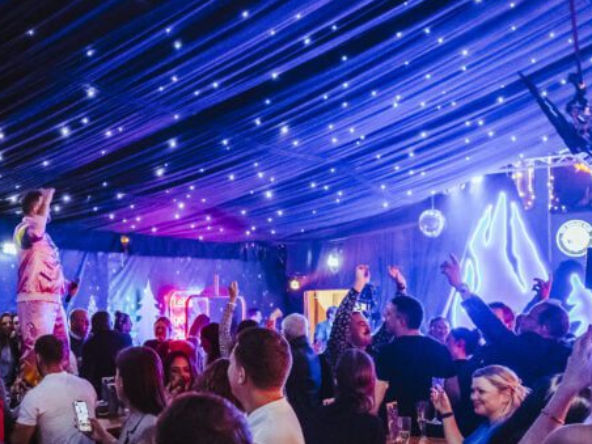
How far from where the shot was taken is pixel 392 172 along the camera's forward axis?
11438 mm

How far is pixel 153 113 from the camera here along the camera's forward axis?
7024 mm

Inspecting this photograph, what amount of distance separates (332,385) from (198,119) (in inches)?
105

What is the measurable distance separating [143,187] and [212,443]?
303 inches

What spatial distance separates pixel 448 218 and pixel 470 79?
5500 millimetres

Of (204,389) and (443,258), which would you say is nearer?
(204,389)

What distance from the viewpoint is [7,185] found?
8.31m

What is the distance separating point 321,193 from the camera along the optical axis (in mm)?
11727

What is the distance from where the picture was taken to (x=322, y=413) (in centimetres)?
373

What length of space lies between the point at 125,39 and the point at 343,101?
299 cm

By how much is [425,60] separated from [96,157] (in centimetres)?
314

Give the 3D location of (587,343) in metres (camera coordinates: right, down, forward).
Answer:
(0.76, 0.32, 2.26)

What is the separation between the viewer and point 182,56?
5.99m

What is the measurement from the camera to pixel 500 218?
13306mm

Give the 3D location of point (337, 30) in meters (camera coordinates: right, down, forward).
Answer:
(0.29, -1.41, 6.36)

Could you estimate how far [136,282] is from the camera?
1187 centimetres

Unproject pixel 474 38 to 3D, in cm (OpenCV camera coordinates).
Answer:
(148, -154, 742)

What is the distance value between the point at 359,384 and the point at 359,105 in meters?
4.90

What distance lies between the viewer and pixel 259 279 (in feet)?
48.1

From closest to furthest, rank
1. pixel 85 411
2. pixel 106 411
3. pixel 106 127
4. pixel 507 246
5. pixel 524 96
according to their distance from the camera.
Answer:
pixel 85 411 → pixel 106 411 → pixel 106 127 → pixel 524 96 → pixel 507 246

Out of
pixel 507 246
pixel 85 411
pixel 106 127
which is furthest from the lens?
pixel 507 246

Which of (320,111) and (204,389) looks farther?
(320,111)

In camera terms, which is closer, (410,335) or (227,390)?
(227,390)
